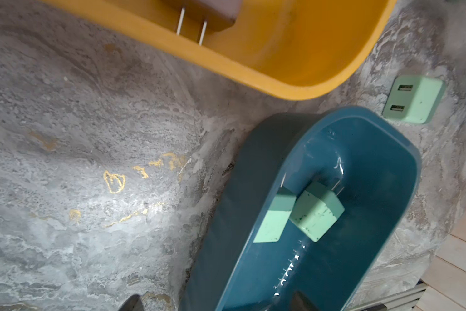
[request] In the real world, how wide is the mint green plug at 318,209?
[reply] 45 millimeters
